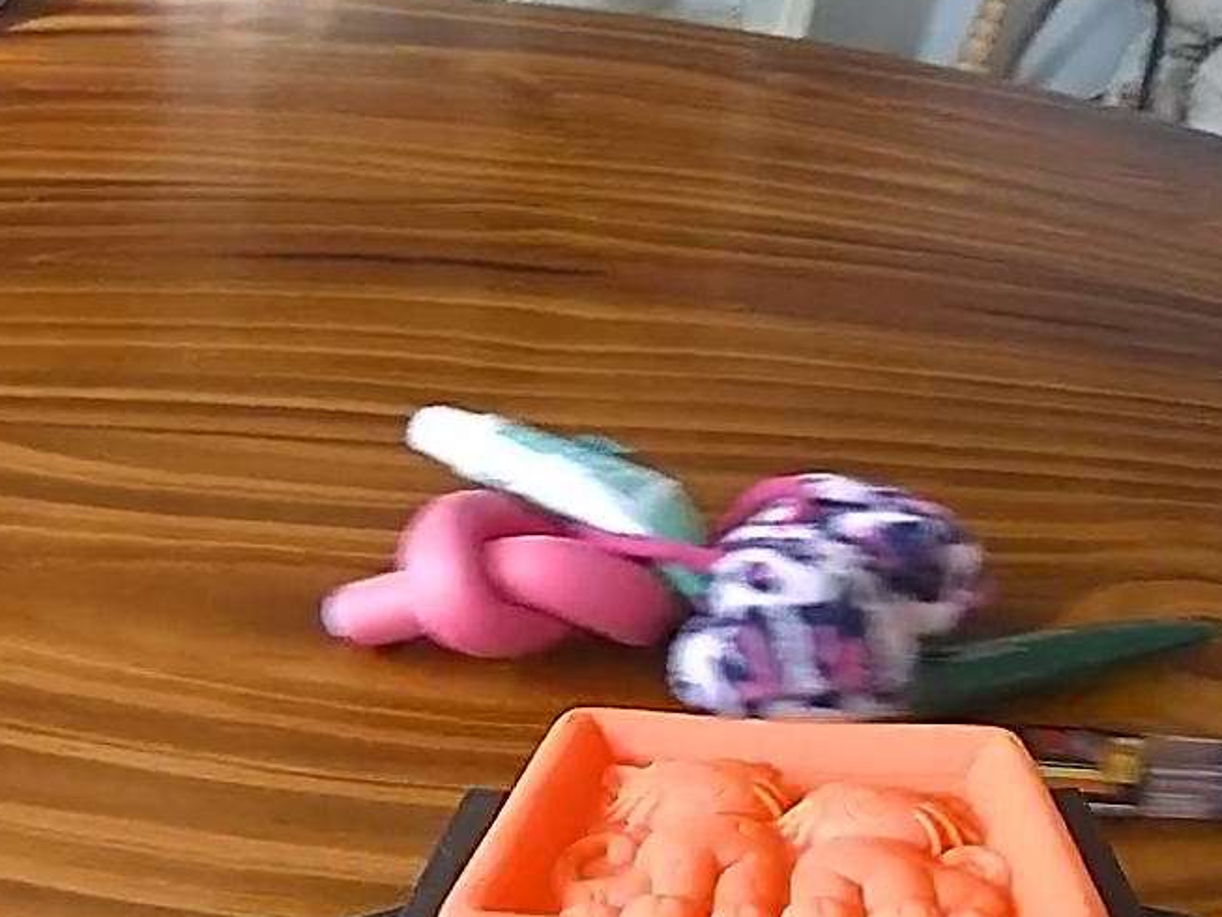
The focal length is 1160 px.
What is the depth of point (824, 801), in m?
0.101
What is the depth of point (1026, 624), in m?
0.320
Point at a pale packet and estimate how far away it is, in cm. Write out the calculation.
Location: (547, 468)
Edges: (420, 410), (704, 532)
Apparent size = √((704 - 420)² + (532 - 410)²) = 309 px
Real size ≈ 7.5 cm
Distance = focal length × real size / apparent size = 1160 × 7.5 / 309 = 28.2 cm
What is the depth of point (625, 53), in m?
0.569
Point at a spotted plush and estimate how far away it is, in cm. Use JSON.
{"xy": [820, 592], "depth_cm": 22.7}
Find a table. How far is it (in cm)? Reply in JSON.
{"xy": [6, 509], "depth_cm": 25.5}
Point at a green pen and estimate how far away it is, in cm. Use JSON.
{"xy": [1063, 659], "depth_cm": 28.8}
